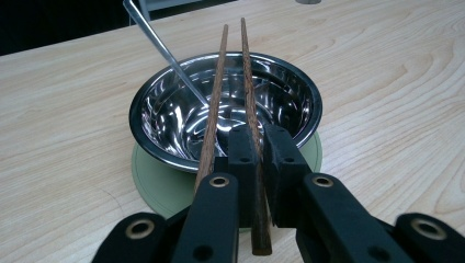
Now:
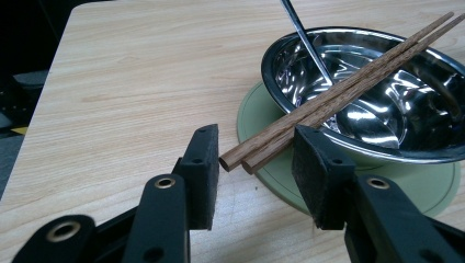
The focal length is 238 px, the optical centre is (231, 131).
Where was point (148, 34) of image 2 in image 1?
[53, 83]
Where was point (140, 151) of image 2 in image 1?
[35, 206]
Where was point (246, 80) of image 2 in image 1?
hidden
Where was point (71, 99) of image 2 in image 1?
out of view
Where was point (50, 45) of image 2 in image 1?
out of view
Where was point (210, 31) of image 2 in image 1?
[116, 69]
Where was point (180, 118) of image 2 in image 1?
[78, 164]
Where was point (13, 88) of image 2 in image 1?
out of view
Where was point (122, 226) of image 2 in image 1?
on the gripper
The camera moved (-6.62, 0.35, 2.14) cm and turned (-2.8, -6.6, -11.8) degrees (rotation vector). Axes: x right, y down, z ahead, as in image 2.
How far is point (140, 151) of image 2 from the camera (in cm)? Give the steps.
Same point in image 1: (35, 206)
Lens distortion: small
Corrected for the turn = (35, 206) rotated by (2.8, 6.6, 11.8) degrees = (70, 153)
Disparity in x = 70 - 140 = -70 px
Pixels from centre = 70 - 231 = -161 px
Depth = (focal length · move right - pixels from centre · move ahead) / disparity = (238 · (-6.62) - (-161) · 2.14) / (-70) = (-1575.56 - (-344.54)) / (-70) = -1231.02 / (-70) = 17.6 cm
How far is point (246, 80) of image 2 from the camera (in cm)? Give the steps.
Same point in image 1: hidden, so can't triangulate
Estimated depth ≈ 22.9 cm
